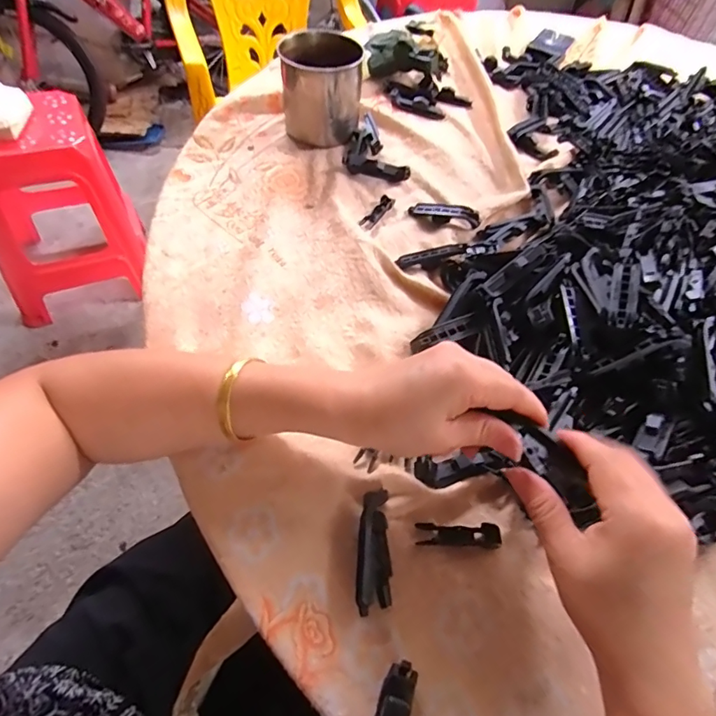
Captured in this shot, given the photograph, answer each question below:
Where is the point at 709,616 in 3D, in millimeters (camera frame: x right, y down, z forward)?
(226, 166, 296)

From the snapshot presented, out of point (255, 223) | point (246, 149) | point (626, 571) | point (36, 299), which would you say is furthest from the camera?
point (36, 299)

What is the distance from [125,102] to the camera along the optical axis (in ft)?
5.901

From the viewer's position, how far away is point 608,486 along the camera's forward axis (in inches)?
9.56

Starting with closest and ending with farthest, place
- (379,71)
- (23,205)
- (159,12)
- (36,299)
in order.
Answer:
(379,71) → (36,299) → (23,205) → (159,12)

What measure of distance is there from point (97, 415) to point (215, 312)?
0.466ft

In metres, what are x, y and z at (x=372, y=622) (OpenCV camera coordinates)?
(0.009, 0.163, 0.282)

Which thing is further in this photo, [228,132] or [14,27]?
[14,27]

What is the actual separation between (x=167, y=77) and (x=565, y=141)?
6.515 ft

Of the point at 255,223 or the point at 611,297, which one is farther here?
the point at 255,223

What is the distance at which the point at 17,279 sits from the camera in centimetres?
118.5

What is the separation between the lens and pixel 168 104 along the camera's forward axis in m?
1.896

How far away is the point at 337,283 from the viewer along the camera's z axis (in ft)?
1.387

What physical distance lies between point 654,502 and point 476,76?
0.638 meters

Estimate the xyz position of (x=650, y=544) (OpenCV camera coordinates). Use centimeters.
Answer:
(13.9, 8.9, 21.9)

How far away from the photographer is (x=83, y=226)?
1.492m

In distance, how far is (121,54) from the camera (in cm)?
178.7

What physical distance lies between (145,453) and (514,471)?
0.782 feet

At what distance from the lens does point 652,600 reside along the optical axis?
215 millimetres

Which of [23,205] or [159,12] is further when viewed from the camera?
[159,12]

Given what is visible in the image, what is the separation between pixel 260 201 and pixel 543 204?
30.5cm

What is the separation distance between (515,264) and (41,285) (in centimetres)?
126.5

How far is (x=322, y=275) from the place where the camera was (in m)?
0.428
